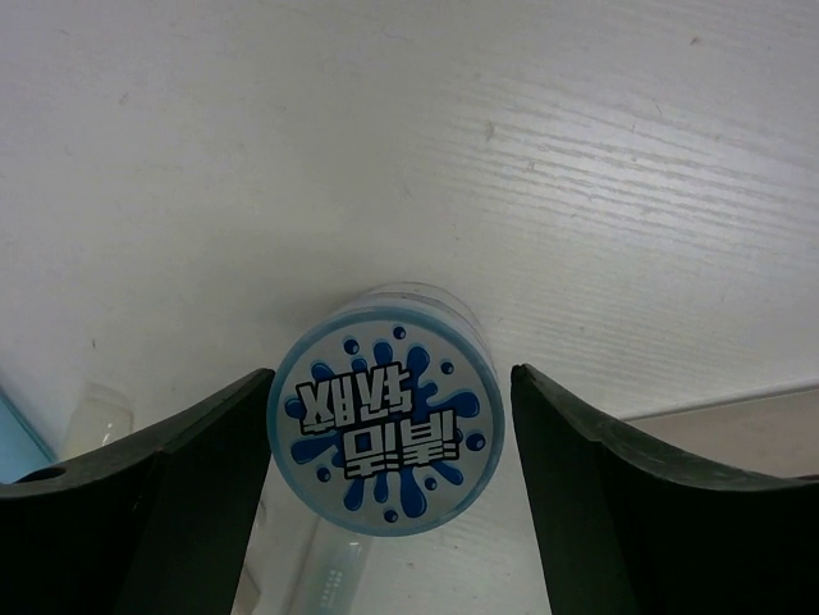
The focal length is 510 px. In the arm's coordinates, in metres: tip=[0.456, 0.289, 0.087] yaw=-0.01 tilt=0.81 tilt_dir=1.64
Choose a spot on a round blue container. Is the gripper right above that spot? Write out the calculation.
Round blue container: pixel (385, 406)
Spot straight below the gripper: (394, 376)
Error right in the image: about 0.000 m
Error up in the image: about -0.005 m
Image right, in the arm's axes = (cos(yaw), sin(yaw)) = (cos(-0.01), sin(-0.01)) = (1.000, -0.010)
Image up, in the arm's axes = (-sin(yaw), cos(yaw)) = (0.010, 1.000)
Move = error right * image right + error up * image up = 0.000 * (1.000, -0.010) + (-0.005) * (0.010, 1.000) = (0.000, -0.005) m
New position = tip + move = (0.456, 0.289) + (0.000, -0.005) = (0.456, 0.284) m
Distance to move = sqrt(0.000^2 + (-0.005)^2) = 0.005 m
Lined up (within 0.02 m)? 0.005 < 0.02, so yes
